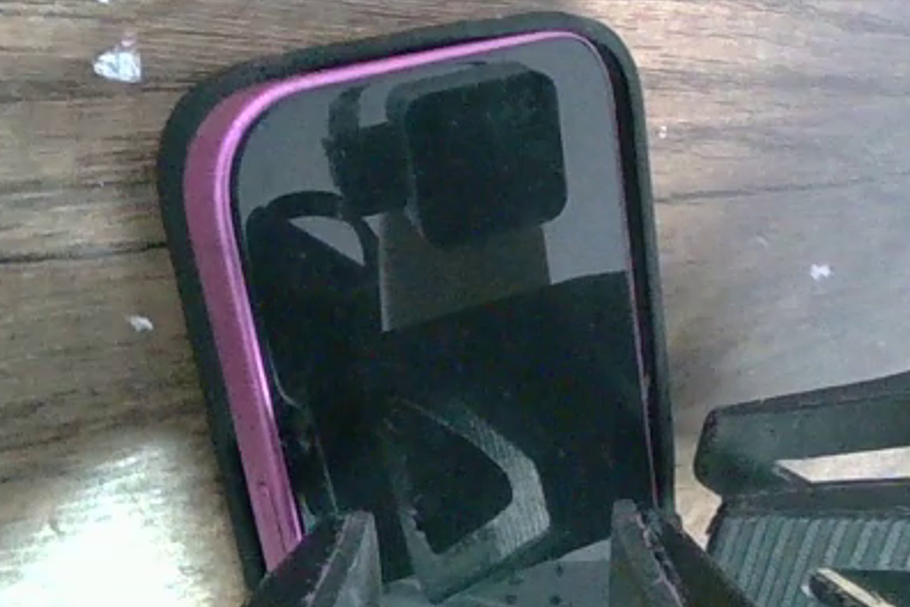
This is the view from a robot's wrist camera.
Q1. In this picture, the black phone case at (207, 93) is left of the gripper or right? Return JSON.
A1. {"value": "left"}

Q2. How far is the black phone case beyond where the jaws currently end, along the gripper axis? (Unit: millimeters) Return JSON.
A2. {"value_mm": 28}

